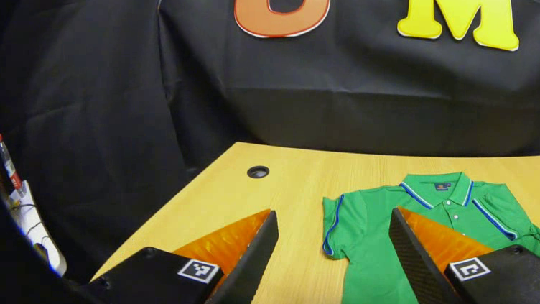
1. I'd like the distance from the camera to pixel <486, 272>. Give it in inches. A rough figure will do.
It's 2 in away.
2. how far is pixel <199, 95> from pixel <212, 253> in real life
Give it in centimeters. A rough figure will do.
Approximately 62 cm.
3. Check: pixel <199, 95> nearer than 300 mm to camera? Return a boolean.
False
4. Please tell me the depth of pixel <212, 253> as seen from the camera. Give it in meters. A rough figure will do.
Close to 0.11 m.
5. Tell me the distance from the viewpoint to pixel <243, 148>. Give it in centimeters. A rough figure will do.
Depth: 65 cm.
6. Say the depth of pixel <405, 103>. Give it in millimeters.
453 mm.
